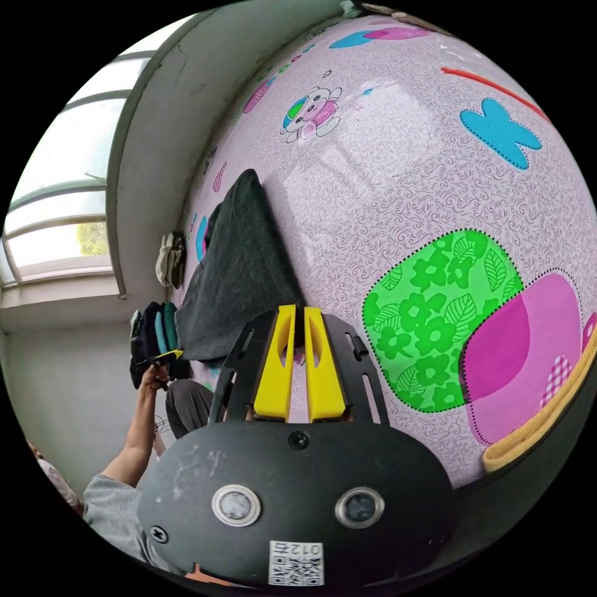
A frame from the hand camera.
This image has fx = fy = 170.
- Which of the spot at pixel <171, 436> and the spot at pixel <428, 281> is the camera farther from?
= spot at pixel <171, 436>
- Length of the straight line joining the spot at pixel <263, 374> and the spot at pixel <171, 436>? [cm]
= 208.1
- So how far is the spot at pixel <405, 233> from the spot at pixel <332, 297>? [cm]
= 9.0
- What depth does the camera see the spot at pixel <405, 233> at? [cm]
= 11.6
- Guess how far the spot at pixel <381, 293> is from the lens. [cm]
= 13.6
